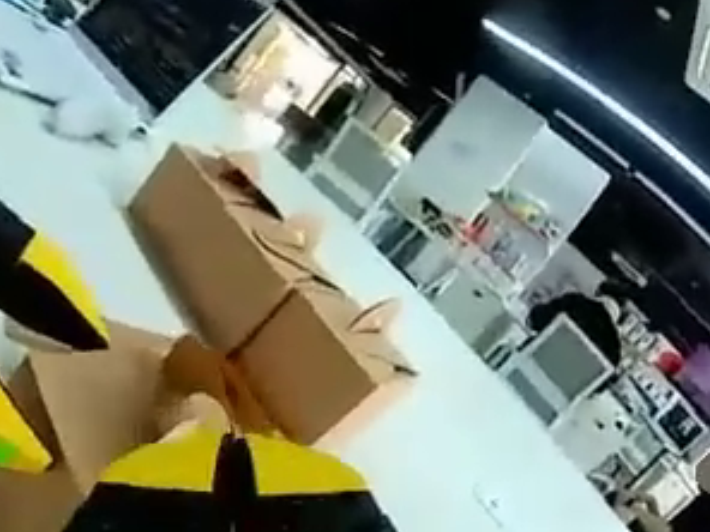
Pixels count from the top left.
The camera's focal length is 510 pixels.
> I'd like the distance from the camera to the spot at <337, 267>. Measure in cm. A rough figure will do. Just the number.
87
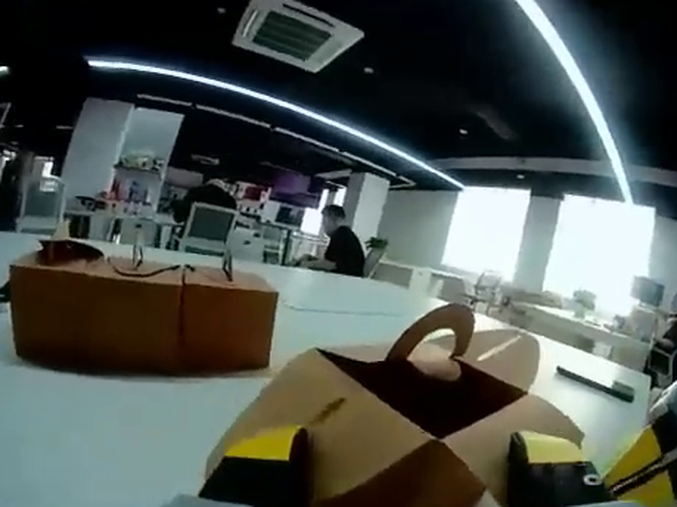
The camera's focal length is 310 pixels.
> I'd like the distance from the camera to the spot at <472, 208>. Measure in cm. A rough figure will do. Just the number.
494
